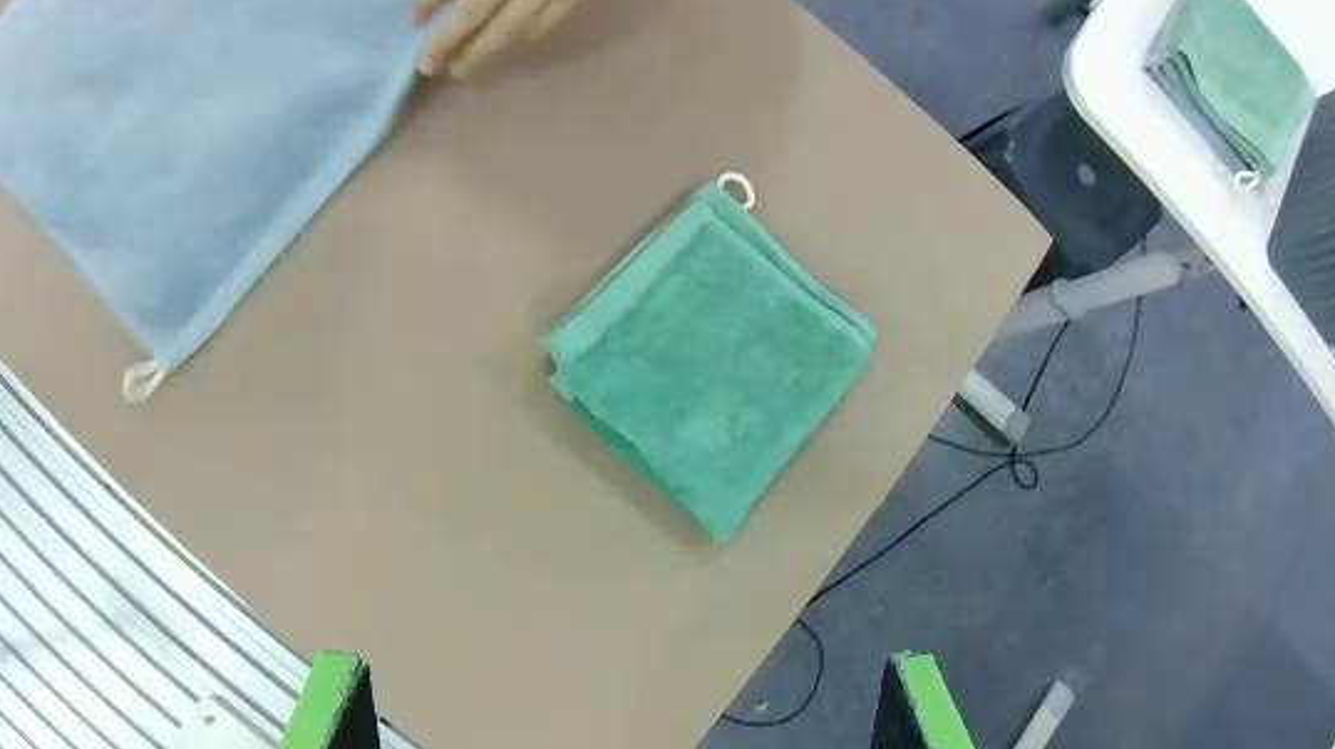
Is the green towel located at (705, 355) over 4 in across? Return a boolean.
True
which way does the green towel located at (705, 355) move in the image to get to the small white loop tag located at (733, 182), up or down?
Up
